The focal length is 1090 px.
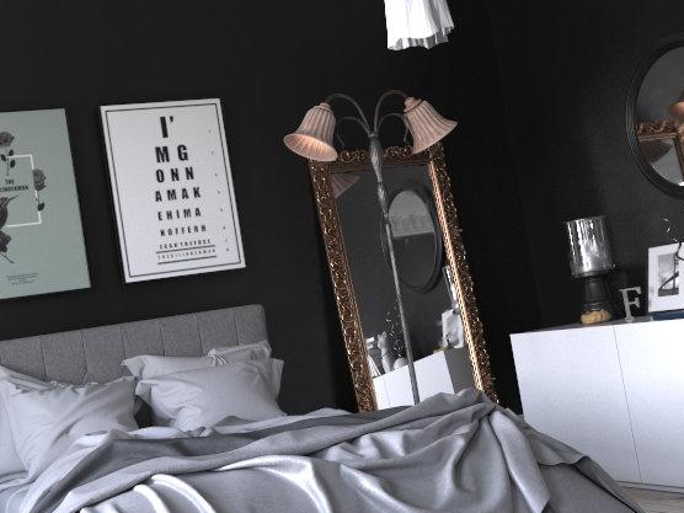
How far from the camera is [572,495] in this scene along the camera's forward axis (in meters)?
4.05

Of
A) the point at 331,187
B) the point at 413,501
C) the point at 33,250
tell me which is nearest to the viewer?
the point at 413,501

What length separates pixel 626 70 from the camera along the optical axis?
6.59m

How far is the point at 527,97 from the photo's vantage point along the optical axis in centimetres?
743

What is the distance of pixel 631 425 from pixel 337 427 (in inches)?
89.3

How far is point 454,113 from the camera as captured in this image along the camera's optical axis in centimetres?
746

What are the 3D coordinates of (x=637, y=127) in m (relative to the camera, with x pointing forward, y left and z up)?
(6.53, -1.71, 0.75)

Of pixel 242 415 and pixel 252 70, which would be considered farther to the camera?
pixel 252 70

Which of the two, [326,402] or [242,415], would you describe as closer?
[242,415]

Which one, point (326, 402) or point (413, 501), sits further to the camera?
point (326, 402)

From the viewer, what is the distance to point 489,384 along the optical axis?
7.09 metres

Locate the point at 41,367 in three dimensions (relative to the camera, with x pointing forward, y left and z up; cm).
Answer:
(583, 164, -61)

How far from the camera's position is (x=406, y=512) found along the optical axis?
3716 mm

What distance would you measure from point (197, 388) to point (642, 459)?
2.36m

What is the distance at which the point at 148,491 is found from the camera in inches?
144

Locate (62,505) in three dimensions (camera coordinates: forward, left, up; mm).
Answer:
(3796, 989, -881)

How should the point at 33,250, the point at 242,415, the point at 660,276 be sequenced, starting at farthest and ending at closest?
the point at 660,276
the point at 33,250
the point at 242,415

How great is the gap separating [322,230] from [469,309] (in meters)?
1.11

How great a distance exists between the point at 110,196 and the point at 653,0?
3286mm

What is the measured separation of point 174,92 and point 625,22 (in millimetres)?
2693

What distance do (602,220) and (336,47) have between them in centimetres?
200

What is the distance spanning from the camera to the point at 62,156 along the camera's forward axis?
6147mm

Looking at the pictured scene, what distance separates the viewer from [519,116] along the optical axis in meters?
7.52
